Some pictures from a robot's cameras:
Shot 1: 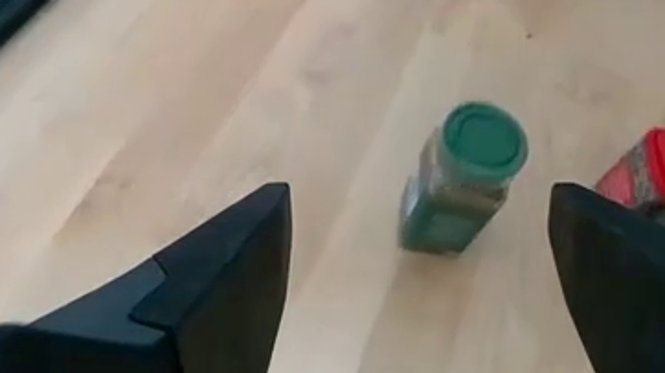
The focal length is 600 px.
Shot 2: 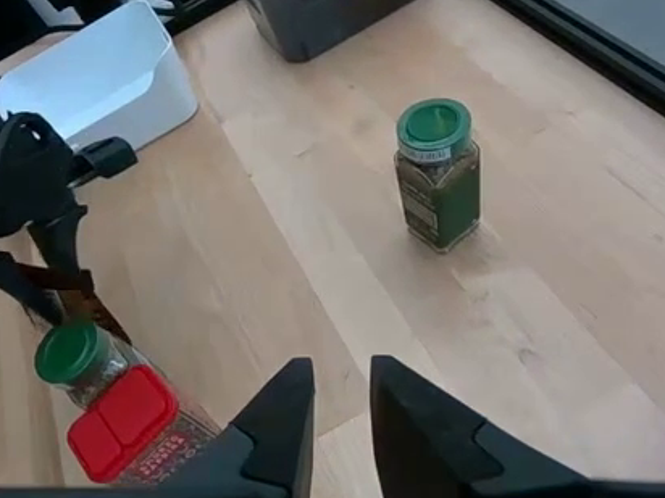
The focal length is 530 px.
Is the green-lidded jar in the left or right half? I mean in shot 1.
Right

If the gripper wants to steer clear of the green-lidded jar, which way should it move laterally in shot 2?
Left

